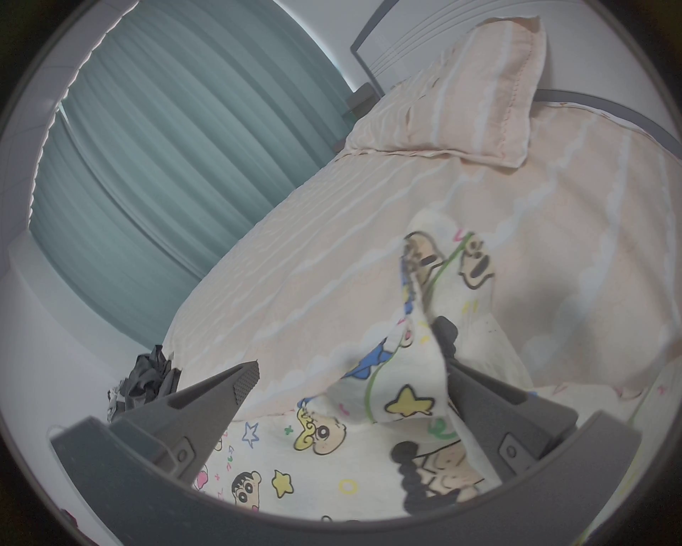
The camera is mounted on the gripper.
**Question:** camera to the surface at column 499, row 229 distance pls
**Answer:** 116 mm

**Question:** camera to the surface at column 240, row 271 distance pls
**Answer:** 492 mm

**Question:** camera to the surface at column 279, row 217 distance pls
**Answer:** 632 mm

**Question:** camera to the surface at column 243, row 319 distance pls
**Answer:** 279 mm

